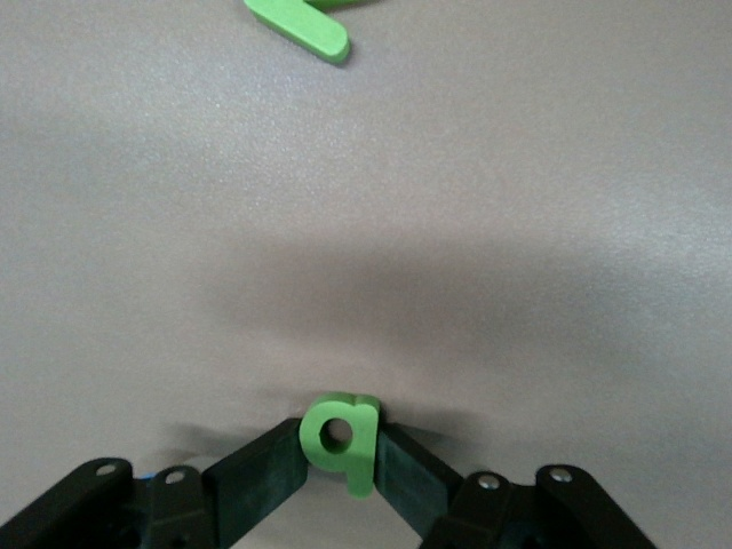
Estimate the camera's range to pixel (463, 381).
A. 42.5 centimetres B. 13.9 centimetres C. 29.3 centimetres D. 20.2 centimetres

B.

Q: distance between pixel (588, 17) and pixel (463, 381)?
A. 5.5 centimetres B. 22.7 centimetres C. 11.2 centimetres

C.

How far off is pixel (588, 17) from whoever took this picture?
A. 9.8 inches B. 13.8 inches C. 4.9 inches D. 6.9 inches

C.

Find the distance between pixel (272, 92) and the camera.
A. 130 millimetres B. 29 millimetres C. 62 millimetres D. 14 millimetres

A.

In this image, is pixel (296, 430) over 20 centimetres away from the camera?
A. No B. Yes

A.

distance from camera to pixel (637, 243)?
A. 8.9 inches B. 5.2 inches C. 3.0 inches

B.

